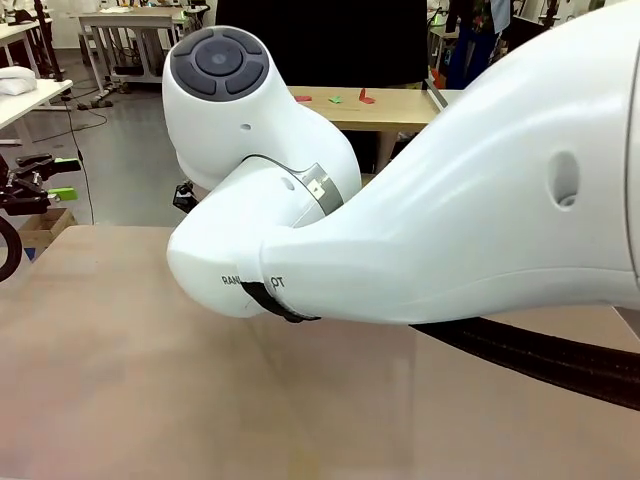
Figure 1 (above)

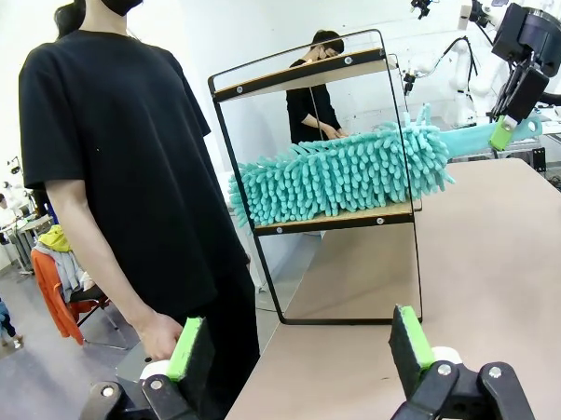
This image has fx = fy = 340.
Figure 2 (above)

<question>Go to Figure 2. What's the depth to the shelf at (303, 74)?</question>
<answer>36.6 cm</answer>
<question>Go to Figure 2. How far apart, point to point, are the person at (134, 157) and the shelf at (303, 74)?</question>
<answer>34.0 cm</answer>
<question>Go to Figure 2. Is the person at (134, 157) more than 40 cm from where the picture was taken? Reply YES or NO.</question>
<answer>YES</answer>
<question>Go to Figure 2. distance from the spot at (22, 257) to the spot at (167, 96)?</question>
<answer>495.7 cm</answer>
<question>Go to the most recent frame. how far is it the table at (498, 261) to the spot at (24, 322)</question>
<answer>371.5 cm</answer>
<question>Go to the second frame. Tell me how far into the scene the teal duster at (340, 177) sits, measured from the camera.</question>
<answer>39.8 cm</answer>
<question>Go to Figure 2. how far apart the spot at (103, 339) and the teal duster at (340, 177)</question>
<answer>235.6 cm</answer>
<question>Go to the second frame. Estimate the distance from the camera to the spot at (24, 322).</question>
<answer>254.0 cm</answer>
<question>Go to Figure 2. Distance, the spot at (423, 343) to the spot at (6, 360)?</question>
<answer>320.7 cm</answer>
